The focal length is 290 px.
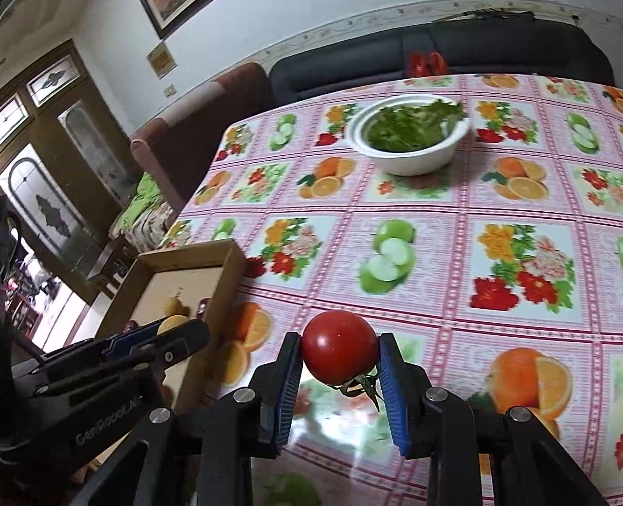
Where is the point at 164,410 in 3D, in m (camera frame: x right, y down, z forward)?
(-0.044, 0.045, 0.066)

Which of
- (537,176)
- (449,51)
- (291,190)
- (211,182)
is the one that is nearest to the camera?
(537,176)

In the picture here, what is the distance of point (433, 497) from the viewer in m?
0.039

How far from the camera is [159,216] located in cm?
169.0

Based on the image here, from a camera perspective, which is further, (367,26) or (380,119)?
(367,26)

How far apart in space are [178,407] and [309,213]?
0.830ft

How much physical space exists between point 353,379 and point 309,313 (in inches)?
5.54

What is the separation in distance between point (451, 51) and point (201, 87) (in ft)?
4.272

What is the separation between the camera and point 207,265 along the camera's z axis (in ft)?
1.143

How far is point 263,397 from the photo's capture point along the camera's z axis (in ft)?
0.249

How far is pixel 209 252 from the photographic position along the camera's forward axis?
33.0 cm

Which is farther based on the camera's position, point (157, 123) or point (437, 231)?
point (157, 123)

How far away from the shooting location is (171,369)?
0.256 metres

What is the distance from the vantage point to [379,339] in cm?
11.3

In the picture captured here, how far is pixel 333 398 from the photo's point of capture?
0.186 meters

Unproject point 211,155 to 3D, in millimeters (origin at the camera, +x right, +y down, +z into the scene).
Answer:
(-548, -524, 1427)

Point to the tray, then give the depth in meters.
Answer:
[189,255], 0.346 meters

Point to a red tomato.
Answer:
[339, 353]

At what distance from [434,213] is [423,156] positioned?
0.059m
